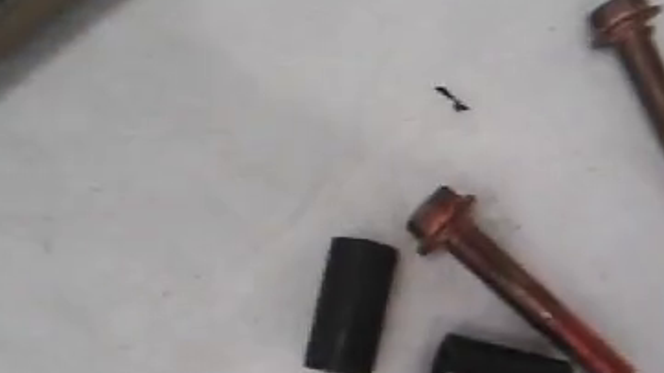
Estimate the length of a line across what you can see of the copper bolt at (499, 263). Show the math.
Real size ≈ 5.9 cm
Edge pixels: (421, 206), (608, 343)
Apparent size = √((608 - 421)² + (343 - 206)²) = 232 px
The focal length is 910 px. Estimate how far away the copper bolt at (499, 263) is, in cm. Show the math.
Depth = focal length × real size / apparent size = 910 × 5.9 / 232 = 23.1 cm
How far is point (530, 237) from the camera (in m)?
0.243
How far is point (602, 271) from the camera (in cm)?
24.5
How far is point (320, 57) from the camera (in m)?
0.238
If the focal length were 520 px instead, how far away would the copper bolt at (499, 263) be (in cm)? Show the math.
Depth = focal length × real size / apparent size = 520 × 5.9 / 232 = 13.2 cm
